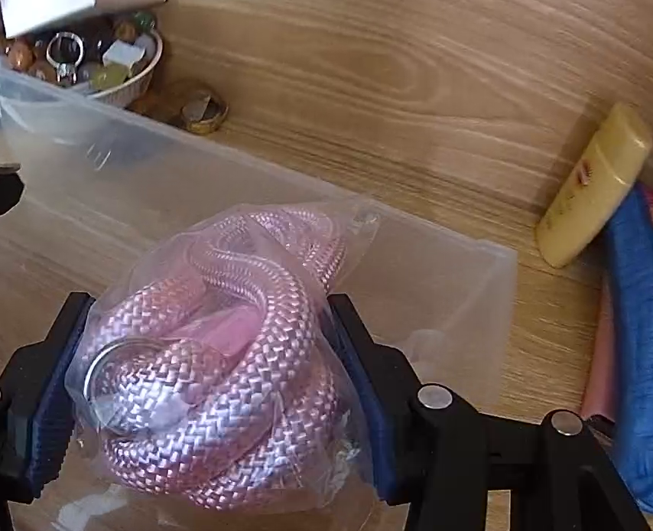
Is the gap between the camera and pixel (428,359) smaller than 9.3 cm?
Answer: no
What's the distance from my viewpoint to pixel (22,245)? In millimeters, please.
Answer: 203 mm
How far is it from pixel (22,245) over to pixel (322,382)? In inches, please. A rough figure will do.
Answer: 7 in
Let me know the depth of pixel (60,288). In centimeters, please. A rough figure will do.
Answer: 20 cm
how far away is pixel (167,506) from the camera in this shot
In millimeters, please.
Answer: 157 mm
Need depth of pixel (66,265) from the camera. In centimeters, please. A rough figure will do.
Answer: 20 cm
